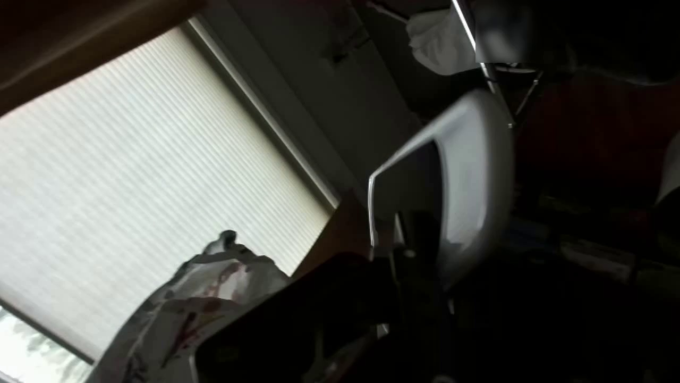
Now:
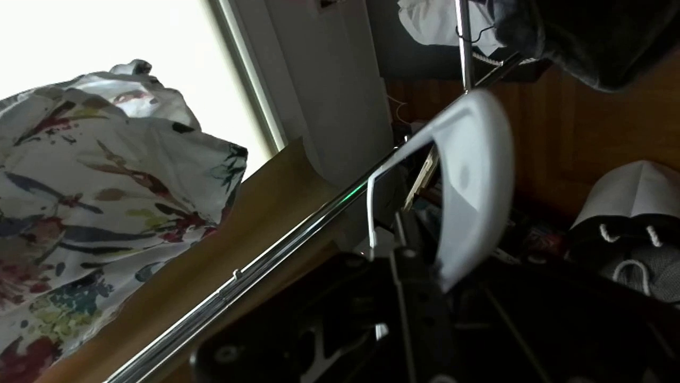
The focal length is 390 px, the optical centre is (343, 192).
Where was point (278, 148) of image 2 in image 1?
[334, 206]
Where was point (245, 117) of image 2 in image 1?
[295, 186]
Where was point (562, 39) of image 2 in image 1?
[593, 48]
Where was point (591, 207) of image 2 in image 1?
[674, 177]
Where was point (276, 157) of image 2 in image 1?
[334, 216]
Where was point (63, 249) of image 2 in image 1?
out of view
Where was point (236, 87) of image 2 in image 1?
[280, 162]
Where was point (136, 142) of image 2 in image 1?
hidden
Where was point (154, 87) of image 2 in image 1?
[246, 260]
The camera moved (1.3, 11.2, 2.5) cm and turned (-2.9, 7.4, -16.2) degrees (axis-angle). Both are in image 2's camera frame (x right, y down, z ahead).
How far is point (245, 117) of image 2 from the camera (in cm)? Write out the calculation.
Same point in image 1: (295, 186)
Lens distortion: small
Without the rotation = (295, 186) rotated by (2.9, -7.4, 16.2) degrees = (250, 145)
Shift in y = 145 - 117 = 28 px
Pixels from centre = 145 - 192 = -47 px
Depth = (focal length · move down - pixels from centre · move ahead) / shift = (390 · 11.2 - (-47) · 2.5) / 28 = (4368 - (-117.5)) / 28 = 4485.5 / 28 = 160.2 cm
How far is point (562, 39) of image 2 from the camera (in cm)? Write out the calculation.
Same point in image 1: (593, 48)
Lens distortion: small
Without the rotation = (593, 48) rotated by (2.9, -7.4, 16.2) degrees = (561, 102)
Shift in y = 102 - 39 = 63 px
Pixels from centre = 102 - 192 = -90 px
Depth = (focal length · move down - pixels from centre · move ahead) / shift = (390 · 11.2 - (-90) · 2.5) / 63 = (4368 - (-225)) / 63 = 4593 / 63 = 72.9 cm
